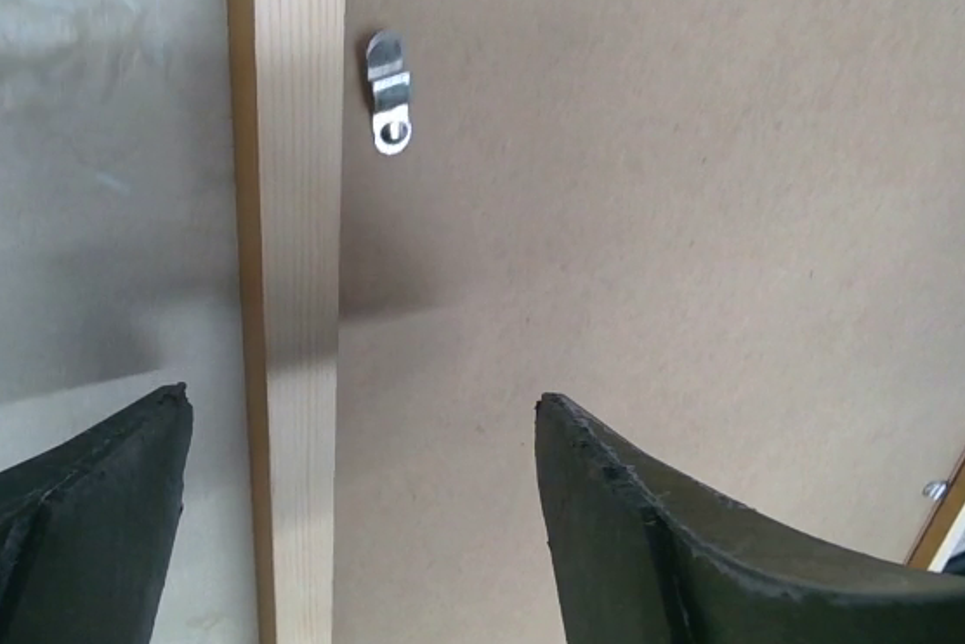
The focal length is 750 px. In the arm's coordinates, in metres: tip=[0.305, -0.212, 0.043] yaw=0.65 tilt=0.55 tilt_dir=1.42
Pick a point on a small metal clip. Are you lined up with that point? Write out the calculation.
Small metal clip: at (389, 77)
Going straight down, the gripper lands at: (330, 354)
Offset right in the image ≈ 0.013 m
Offset up in the image ≈ 0.060 m
Image right, in the arm's axes = (cos(yaw), sin(yaw)) = (cos(0.65), sin(0.65)) = (0.796, 0.605)
Image up, in the arm's axes = (-sin(yaw), cos(yaw)) = (-0.605, 0.796)
Move = offset right × image right + offset up × image up = 0.013 × (0.796, 0.605) + 0.060 × (-0.605, 0.796) = (-0.026, 0.056) m
Goal = tip + move = (0.305, -0.212) + (-0.026, 0.056) = (0.279, -0.156) m
Distance to move = √((-0.026)² + 0.056²) = 0.062 m
Lined up (within 0.02 m)? 0.062 ≥ 0.02, so no
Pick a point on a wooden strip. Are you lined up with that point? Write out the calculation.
Wooden strip: at (282, 245)
Going straight down, the gripper lands at: (330, 354)
Offset right in the image ≈ -0.010 m
Offset up in the image ≈ 0.029 m
Image right, in the arm's axes = (cos(yaw), sin(yaw)) = (cos(0.65), sin(0.65)) = (0.796, 0.605)
Image up, in the arm's axes = (-sin(yaw), cos(yaw)) = (-0.605, 0.796)
Move = offset right × image right + offset up × image up = -0.010 × (0.796, 0.605) + 0.029 × (-0.605, 0.796) = (-0.026, 0.017) m
Goal = tip + move = (0.305, -0.212) + (-0.026, 0.017) = (0.279, -0.195) m
Distance to move = √((-0.026)² + 0.017²) = 0.031 m
Lined up (within 0.02 m)? 0.031 ≥ 0.02, so no
